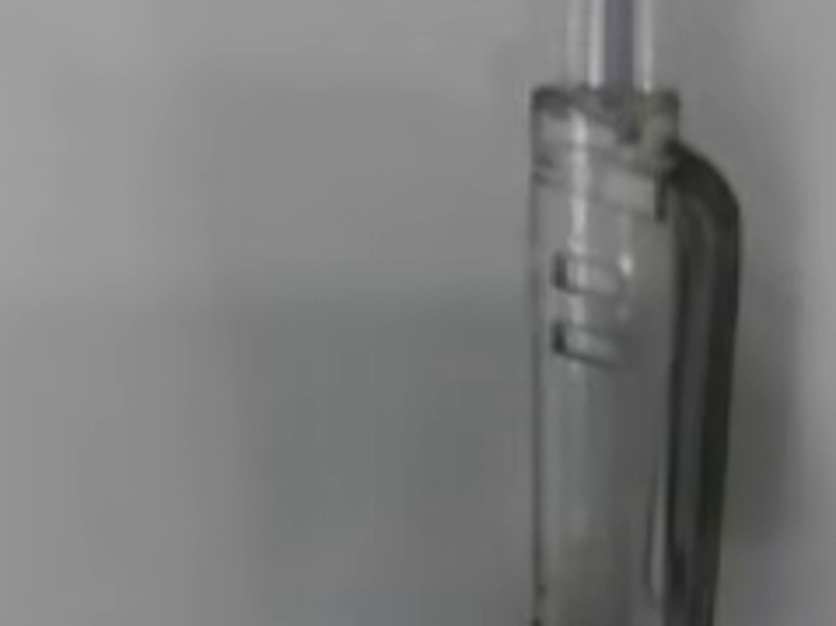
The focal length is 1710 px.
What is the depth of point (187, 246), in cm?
13.9
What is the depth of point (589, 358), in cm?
13.3
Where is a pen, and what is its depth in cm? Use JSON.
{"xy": [638, 225], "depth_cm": 13.0}
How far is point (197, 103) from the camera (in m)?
0.135
